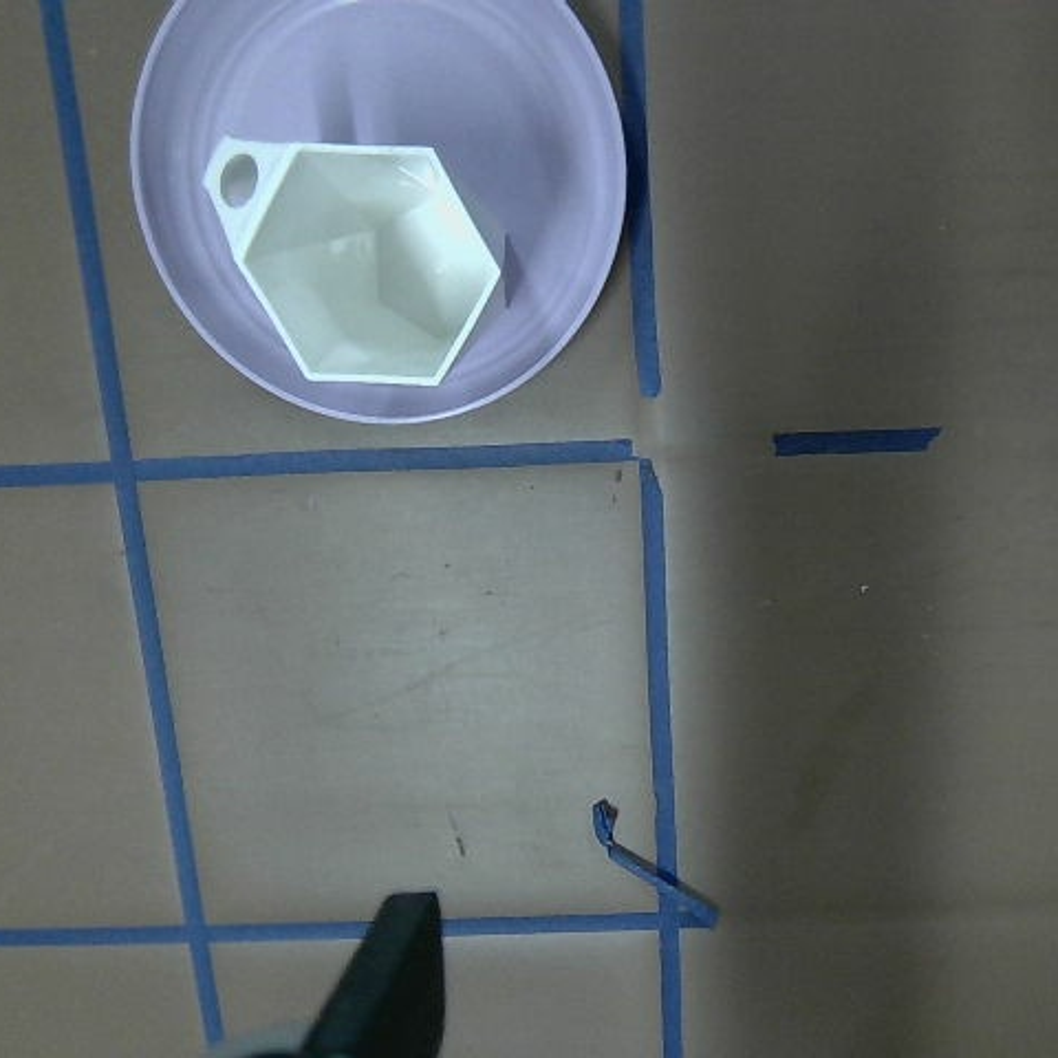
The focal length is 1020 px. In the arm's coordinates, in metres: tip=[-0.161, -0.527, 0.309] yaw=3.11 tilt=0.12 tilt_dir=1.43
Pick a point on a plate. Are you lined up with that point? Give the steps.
Plate: at (490, 82)
Where the gripper would land: (716, 504)
Error right in the picture ≈ -0.094 m
Error up in the picture ≈ 0.180 m
Picture right, in the arm's axes = (cos(yaw), sin(yaw)) = (cos(3.11), sin(3.11)) = (-1.000, 0.032)
Picture up, in the arm's axes = (-sin(yaw), cos(yaw)) = (-0.032, -1.000)
Move = error right × picture right + error up × picture up = -0.094 × (-1.000, 0.032) + 0.180 × (-0.032, -1.000) = (0.088, -0.183) m
New position = tip + move = (-0.161, -0.527) + (0.088, -0.183) = (-0.073, -0.710) m
Distance to move = √(0.088² + (-0.183)²) = 0.203 m
Lined up (within 0.02 m)? 0.203 ≥ 0.02, so no
